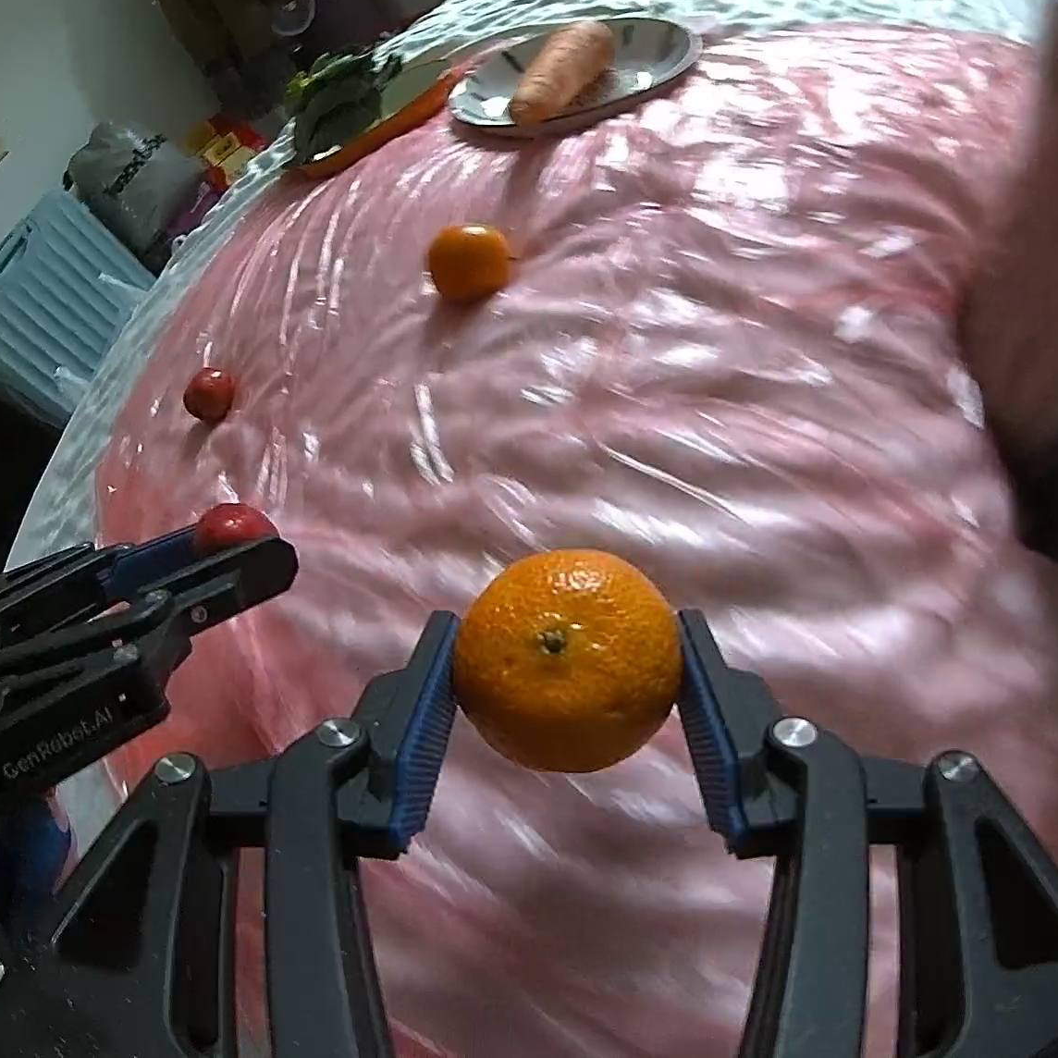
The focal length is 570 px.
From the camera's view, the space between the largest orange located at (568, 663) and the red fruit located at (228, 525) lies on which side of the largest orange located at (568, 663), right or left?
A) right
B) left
B)

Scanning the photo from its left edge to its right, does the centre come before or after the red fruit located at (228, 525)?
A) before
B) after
B)

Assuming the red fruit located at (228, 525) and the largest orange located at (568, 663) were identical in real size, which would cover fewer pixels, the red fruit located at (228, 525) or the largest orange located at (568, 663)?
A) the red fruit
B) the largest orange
A)

